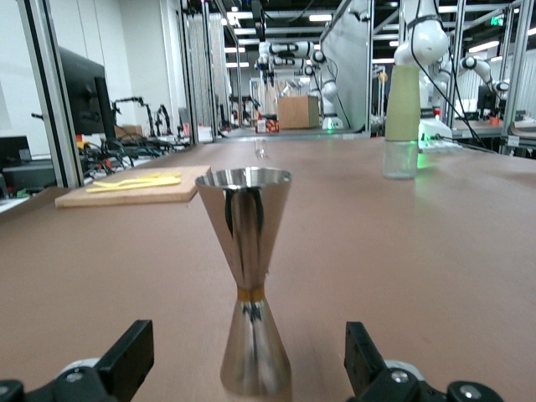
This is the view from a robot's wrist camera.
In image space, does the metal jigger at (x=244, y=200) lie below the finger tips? No.
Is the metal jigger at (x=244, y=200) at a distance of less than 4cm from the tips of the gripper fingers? No.
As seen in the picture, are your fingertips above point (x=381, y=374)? Yes.
